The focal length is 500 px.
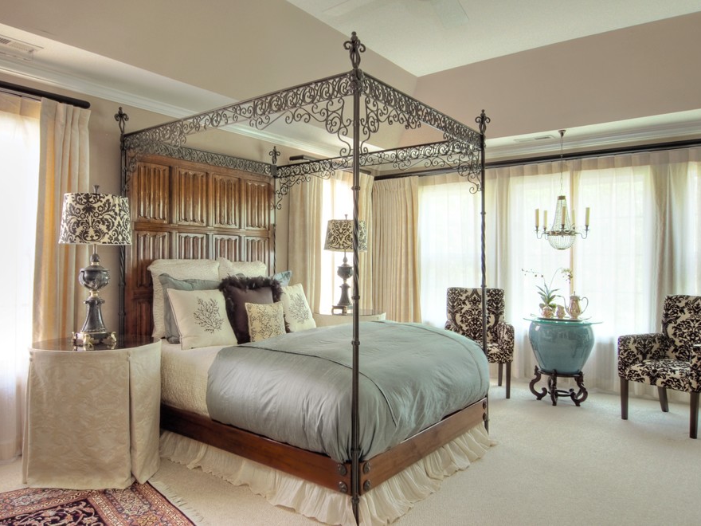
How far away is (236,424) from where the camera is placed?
2790 millimetres

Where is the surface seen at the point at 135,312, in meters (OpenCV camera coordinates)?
(-1.61, 0.37, 3.70)

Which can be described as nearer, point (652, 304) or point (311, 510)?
point (311, 510)

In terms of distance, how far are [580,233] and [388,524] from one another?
146 inches

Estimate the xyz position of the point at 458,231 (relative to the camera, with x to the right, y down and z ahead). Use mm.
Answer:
(1273, -371, 5896)

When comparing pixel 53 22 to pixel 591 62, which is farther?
pixel 591 62

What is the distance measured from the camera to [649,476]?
3017mm

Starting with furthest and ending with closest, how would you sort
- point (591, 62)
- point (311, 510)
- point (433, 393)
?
1. point (591, 62)
2. point (433, 393)
3. point (311, 510)

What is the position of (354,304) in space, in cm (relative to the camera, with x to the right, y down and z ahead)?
(2, 20, 245)

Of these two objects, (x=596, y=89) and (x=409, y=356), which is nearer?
(x=409, y=356)

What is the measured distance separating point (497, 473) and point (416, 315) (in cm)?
320

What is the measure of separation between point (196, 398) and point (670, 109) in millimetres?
4288

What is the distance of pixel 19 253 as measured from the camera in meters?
3.09

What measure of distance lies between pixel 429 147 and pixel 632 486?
9.01 ft

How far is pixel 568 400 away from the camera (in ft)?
15.4

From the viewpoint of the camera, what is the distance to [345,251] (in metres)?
5.18

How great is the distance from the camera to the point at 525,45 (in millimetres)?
4362

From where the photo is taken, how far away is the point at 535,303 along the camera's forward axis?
212 inches

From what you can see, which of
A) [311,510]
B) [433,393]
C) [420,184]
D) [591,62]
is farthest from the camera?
[420,184]

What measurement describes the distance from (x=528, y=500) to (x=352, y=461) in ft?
3.47

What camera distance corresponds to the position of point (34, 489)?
2644 millimetres

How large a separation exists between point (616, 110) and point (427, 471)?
136 inches

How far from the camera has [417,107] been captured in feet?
9.91
